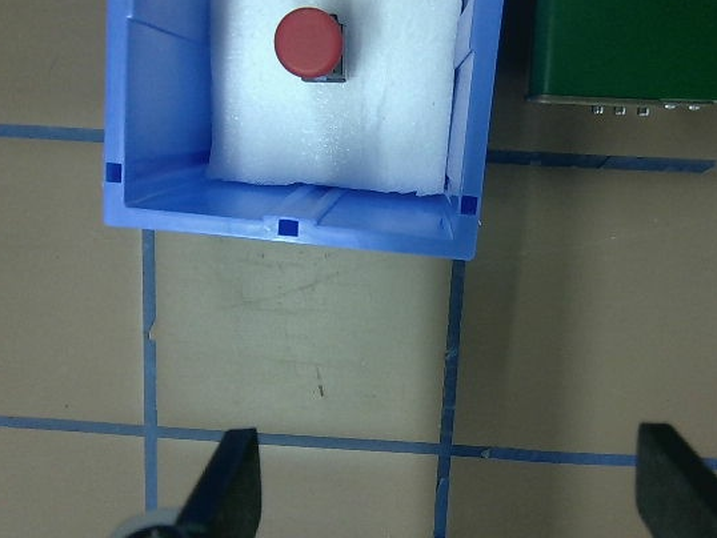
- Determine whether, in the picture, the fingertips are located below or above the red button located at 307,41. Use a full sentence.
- In the picture, the fingertips are below the red button located at 307,41.
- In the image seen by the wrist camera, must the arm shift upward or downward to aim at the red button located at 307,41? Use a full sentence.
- For the jaws to point directly at the red button located at 307,41, the camera frame direction is up.
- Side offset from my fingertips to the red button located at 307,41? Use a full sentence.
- The lateral shift required before the jaws line up with the red button located at 307,41 is 6.3 cm to the left.
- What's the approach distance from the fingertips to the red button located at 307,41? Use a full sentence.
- The red button located at 307,41 lies ahead of the gripper tips, along the gripper axis, by 19.8 cm.
